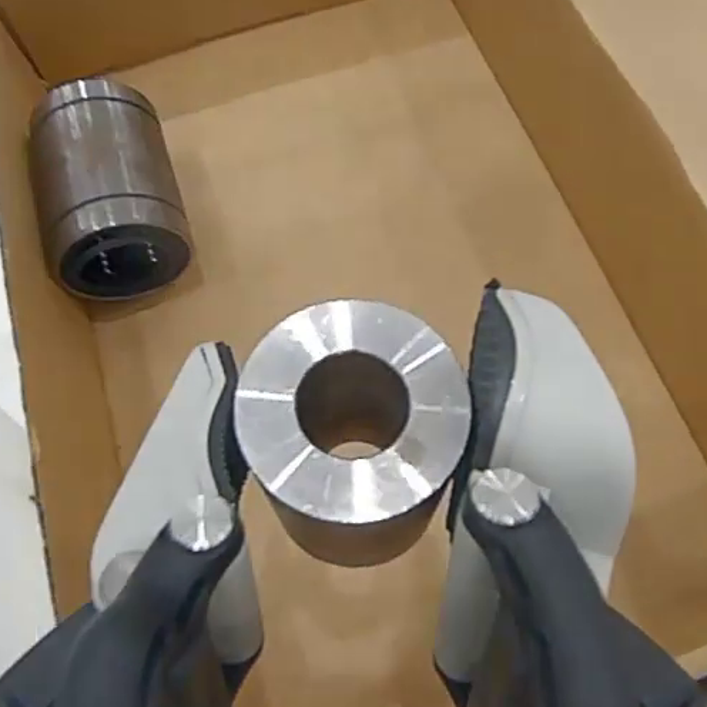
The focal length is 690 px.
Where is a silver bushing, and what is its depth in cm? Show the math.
Location: (345, 511)
Edge pixels: (262, 485), (461, 365)
Apparent size = sqrt((461 - 262)**2 + (485 - 365)**2) = 232 px
Real size ~ 3.6 cm
Depth = focal length * real size / apparent size = 690 * 3.6 / 232 = 10.7 cm
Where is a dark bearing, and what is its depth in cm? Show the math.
Location: (110, 191)
Edge pixels: (76, 81), (131, 299)
Apparent size = sqrt((131 - 76)**2 + (299 - 81)**2) = 225 px
Real size ~ 8.4 cm
Depth = focal length * real size / apparent size = 690 * 8.4 / 225 = 25.8 cm
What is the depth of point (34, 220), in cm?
24.7
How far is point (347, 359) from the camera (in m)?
0.11
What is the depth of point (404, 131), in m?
0.31
